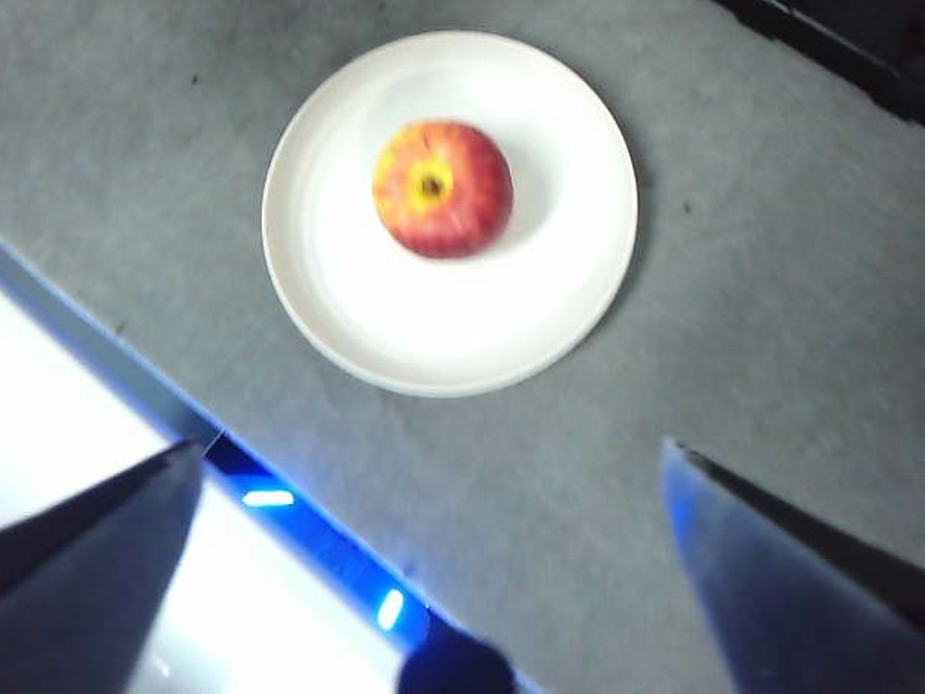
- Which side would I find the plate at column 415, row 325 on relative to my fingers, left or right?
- To line up with the plate at column 415, row 325, the gripper must shift left.
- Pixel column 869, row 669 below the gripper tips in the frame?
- Yes.
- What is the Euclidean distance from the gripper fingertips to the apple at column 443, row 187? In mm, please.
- The gap from the gripper tips to the apple at column 443, row 187 is around 220 mm.
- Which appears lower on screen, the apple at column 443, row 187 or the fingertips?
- The fingertips are lower in the picture.
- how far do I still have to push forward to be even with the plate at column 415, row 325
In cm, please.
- The remaining forward travel before the fingers are even with the plate at column 415, row 325 is 23.6 cm.
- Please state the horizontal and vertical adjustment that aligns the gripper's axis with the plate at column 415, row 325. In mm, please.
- To line the gripper up with the plate at column 415, row 325 in its own frame, it should move 17 mm left and 65 mm down.
